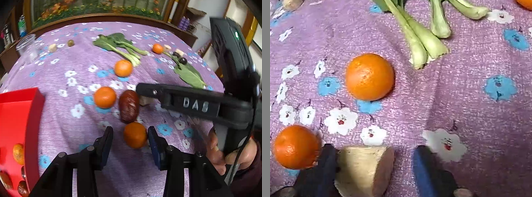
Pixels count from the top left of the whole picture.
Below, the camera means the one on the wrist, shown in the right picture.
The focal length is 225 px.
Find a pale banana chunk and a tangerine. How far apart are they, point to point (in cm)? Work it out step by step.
Pale banana chunk: pixel (365, 171), depth ≈ 11.3 cm
Tangerine: pixel (370, 76), depth ≈ 15.3 cm
Offset across the image ≈ 5.2 cm
Depth offset = 15.3 - 11.3 = 4.0 cm
Distance = √(offset across the image² + depth offset²) = √(5.2² + 4.0²) = 6.6 cm
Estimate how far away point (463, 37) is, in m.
0.174
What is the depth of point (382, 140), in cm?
14.9
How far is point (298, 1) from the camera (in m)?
0.339
